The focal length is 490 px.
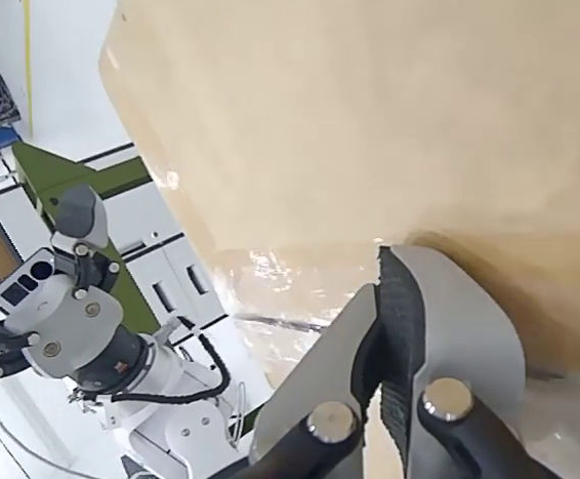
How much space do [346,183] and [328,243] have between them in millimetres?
26

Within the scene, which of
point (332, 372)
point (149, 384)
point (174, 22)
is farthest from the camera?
point (149, 384)

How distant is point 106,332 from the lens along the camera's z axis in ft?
1.31

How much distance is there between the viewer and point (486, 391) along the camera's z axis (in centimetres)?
8.5

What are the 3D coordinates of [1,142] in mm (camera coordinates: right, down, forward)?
(-3107, -1036, 6053)

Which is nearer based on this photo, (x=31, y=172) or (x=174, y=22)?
(x=174, y=22)

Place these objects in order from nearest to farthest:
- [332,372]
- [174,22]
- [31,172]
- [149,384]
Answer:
[332,372]
[174,22]
[149,384]
[31,172]

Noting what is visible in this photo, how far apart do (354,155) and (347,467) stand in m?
0.07

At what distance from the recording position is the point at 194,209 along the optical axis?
209 millimetres

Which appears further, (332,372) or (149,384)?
(149,384)

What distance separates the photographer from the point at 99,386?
1.324 feet

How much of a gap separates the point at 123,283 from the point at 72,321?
1.168ft

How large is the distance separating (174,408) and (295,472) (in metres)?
0.39

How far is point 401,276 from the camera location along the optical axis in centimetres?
10.1

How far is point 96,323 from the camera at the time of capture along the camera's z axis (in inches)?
15.63

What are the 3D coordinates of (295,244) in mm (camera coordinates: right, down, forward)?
(1, 2, 156)

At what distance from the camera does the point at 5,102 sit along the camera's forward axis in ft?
19.16

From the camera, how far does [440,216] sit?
0.10m

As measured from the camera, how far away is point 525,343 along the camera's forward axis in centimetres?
9.4

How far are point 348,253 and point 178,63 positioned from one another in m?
0.07

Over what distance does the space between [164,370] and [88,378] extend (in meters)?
0.06

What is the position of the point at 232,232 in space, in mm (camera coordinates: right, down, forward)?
(-22, -2, 189)
